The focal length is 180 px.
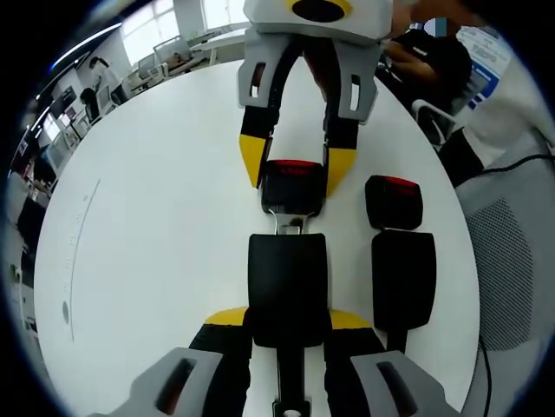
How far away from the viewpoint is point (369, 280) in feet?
0.423

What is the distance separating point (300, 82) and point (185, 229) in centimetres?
30.6

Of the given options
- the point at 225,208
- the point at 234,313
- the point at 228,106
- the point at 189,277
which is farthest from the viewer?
the point at 228,106

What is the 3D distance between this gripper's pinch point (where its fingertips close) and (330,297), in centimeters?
3.2

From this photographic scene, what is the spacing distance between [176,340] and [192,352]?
88 mm

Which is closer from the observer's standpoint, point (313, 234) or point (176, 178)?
point (313, 234)

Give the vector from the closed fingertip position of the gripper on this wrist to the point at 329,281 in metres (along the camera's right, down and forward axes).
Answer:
(0.030, -0.014, 0.014)

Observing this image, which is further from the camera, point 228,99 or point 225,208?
point 228,99

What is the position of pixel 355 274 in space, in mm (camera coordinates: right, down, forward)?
(54, 41, 131)

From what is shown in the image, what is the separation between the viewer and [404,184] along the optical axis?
0.128 metres

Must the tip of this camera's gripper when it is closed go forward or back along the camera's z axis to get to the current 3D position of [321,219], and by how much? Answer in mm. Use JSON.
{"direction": "forward", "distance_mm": 35}

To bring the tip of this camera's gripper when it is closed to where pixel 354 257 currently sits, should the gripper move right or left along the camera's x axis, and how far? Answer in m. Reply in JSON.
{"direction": "right", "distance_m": 0.051}

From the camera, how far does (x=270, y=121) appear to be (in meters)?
0.120

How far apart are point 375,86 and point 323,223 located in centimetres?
11.7

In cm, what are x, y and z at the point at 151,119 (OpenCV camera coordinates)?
(-25.7, -19.5, 24.2)

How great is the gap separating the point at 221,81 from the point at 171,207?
0.308 m

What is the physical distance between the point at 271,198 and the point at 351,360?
0.117 meters

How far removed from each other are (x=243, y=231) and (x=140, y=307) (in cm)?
12.6

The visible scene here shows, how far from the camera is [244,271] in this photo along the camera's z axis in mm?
134

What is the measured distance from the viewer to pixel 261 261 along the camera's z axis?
104 mm

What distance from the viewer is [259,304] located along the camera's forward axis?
9.5 centimetres

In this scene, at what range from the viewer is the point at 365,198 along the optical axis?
6.01 inches

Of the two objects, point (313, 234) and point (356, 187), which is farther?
point (356, 187)

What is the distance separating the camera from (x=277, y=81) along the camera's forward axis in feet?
0.349

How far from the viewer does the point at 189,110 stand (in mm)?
236

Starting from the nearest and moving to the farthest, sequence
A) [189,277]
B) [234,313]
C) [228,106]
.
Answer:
[234,313]
[189,277]
[228,106]

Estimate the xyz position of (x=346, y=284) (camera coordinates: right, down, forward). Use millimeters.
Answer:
(46, 48, 128)
